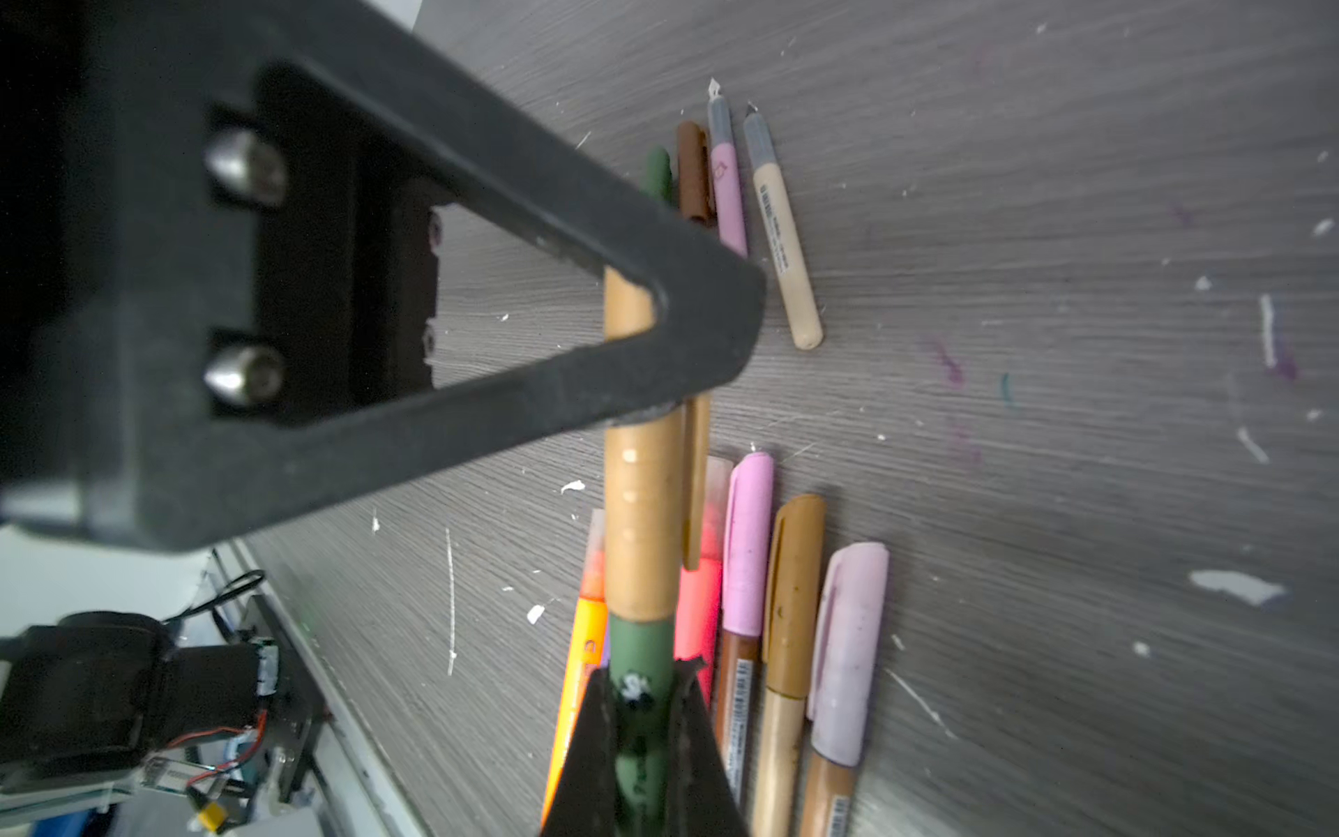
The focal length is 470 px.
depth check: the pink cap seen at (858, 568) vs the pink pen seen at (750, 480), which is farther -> The pink pen.
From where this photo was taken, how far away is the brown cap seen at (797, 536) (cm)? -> Approximately 15 centimeters.
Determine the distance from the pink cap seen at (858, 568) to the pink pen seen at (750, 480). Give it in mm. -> Approximately 44 millimeters.
